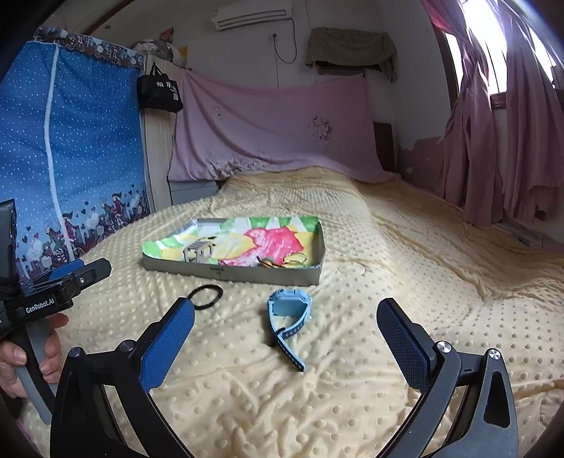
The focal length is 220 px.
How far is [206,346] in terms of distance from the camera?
0.21m

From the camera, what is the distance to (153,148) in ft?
4.25

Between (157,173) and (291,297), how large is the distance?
156.7 cm

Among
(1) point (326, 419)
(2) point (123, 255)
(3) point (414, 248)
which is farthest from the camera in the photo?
(3) point (414, 248)

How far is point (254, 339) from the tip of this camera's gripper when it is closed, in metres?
0.13

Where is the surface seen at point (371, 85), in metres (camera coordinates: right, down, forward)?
(0.775, -1.342, 1.445)

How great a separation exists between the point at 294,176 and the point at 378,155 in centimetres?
83.7

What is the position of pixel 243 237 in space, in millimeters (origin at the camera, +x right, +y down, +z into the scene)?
(-96, 1, 515)

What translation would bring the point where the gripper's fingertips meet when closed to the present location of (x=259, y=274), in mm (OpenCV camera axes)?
(-37, 19, 195)

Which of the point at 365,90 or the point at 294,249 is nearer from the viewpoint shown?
the point at 294,249

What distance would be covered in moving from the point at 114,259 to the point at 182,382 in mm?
398

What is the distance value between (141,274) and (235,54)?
83.98 inches

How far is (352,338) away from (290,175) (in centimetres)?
127.0

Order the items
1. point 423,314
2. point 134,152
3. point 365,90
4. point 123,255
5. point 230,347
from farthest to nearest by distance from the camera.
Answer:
1. point 365,90
2. point 134,152
3. point 123,255
4. point 423,314
5. point 230,347

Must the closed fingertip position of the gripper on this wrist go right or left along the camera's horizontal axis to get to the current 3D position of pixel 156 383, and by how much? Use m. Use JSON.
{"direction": "left", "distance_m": 0.050}

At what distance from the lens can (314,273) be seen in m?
0.31

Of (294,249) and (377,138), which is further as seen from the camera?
(377,138)

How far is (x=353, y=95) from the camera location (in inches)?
59.24

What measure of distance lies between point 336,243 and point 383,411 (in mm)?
362

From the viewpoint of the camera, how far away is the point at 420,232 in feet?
2.06

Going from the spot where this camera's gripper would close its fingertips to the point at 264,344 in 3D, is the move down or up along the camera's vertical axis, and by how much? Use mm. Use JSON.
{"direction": "down", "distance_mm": 83}

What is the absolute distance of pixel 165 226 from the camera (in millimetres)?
600

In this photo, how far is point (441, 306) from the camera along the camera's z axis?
314 millimetres

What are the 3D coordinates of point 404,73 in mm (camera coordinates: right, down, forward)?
(945, -1279, 1122)

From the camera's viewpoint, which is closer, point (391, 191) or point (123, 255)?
point (123, 255)

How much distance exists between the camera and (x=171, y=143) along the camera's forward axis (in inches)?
58.63

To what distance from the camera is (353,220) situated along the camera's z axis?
61.4 centimetres
